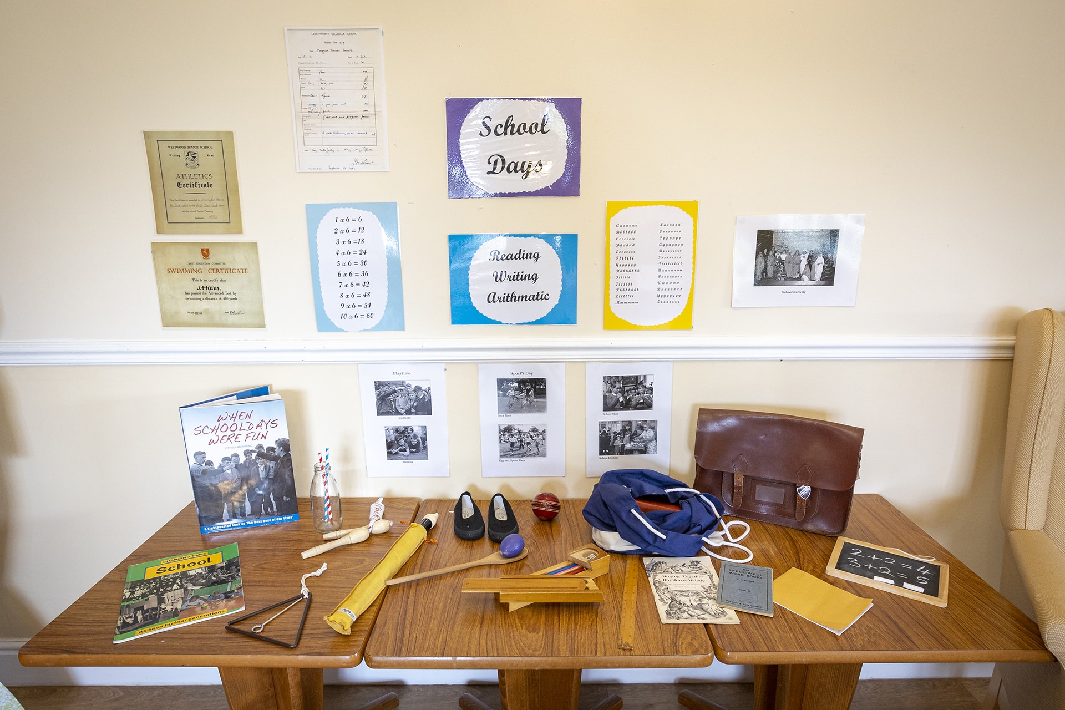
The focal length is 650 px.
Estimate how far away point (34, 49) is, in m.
1.423
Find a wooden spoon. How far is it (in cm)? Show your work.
Pixel: (460, 566)
Opposite edges: (385, 582), (528, 552)
Size in pixels = √((528 - 385)² + (582 - 552)²) = 146 px
True size ≈ 29.8 cm
Depth = focal length · true size / size in pixels = 650 · 29.8 / 146 = 132.7 cm
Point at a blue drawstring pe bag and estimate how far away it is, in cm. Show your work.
Pixel: (657, 524)
Opposite edges: (587, 502), (745, 537)
Size in pixels = √((745 - 587)² + (537 - 502)²) = 162 px
True size ≈ 33.2 cm
Depth = focal length · true size / size in pixels = 650 · 33.2 / 162 = 133.2 cm
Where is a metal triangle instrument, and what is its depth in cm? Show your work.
Pixel: (261, 626)
Opposite edges: (227, 630), (310, 609)
Size in pixels = √((310 - 227)² + (630 - 609)²) = 86 px
True size ≈ 15.9 cm
Depth = focal length · true size / size in pixels = 650 · 15.9 / 86 = 120.2 cm
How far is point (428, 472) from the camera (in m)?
1.636
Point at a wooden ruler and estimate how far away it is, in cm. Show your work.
Pixel: (629, 604)
Opposite edges: (625, 649), (634, 554)
Size in pixels = √((634 - 625)² + (649 - 554)²) = 95 px
True size ≈ 17.2 cm
Depth = focal length · true size / size in pixels = 650 · 17.2 / 95 = 117.7 cm
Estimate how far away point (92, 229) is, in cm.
149.9
